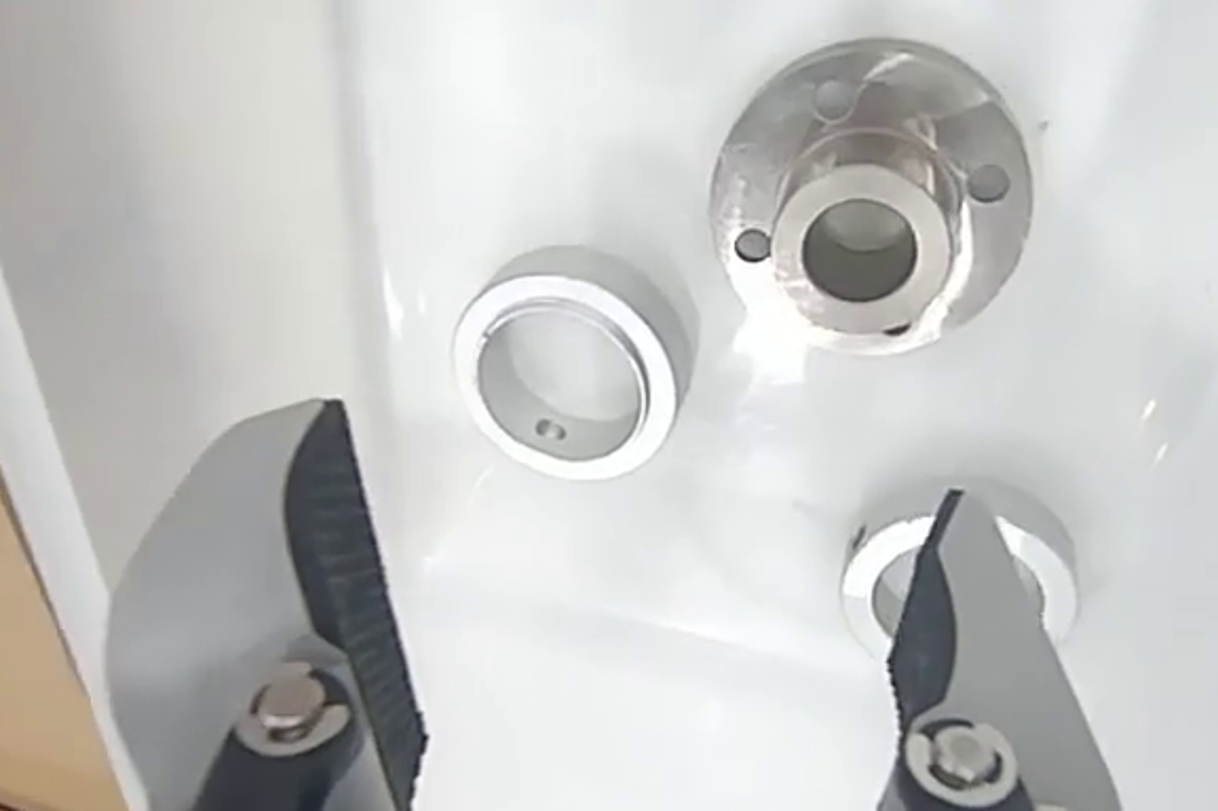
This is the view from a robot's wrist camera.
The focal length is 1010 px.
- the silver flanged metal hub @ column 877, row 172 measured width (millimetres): 54
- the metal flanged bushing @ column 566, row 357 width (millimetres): 50
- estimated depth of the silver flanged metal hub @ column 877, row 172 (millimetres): 158
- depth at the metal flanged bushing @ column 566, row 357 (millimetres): 222
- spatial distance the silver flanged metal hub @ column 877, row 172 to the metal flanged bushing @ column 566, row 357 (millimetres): 86
